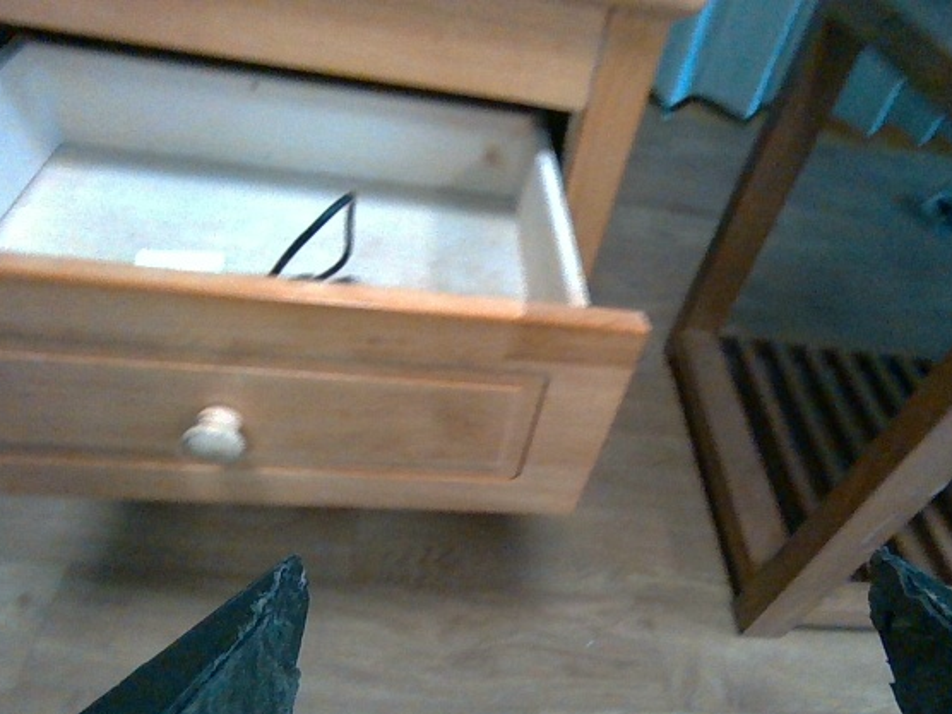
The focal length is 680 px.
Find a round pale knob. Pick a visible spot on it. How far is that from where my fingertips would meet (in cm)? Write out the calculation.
Where the fingertips would meet: pixel (575, 572), depth ≈ 10.0 cm
Round pale knob: pixel (214, 437), depth ≈ 28.8 cm
Ahead = object depth − fingertip depth = 28.8 − 10.0 = 18.8 cm
Right of the fingertips ≈ -13.8 cm
Down from the fingertips ≈ -1.5 cm
Straight-line distance = √(ahead² + right² + down²) = √(18.8² + (-13.8)² + (-1.5)²) = 23.4 cm
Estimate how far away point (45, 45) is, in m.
0.413
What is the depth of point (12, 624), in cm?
54.1
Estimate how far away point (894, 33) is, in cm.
50.3
